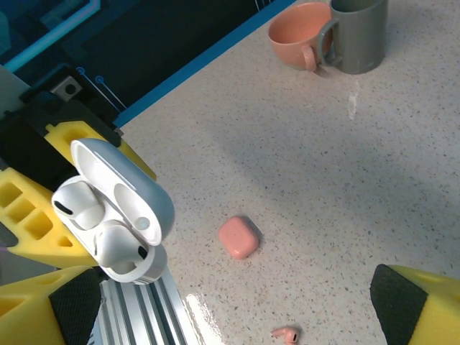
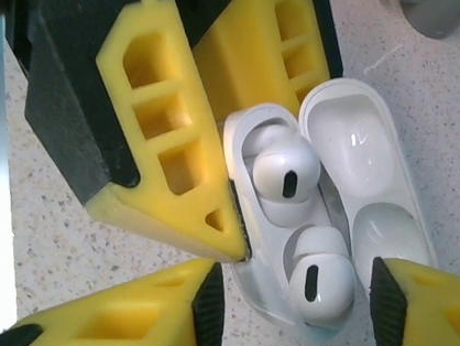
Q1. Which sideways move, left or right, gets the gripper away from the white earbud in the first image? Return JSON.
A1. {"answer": "right"}

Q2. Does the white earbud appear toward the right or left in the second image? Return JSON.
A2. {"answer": "right"}

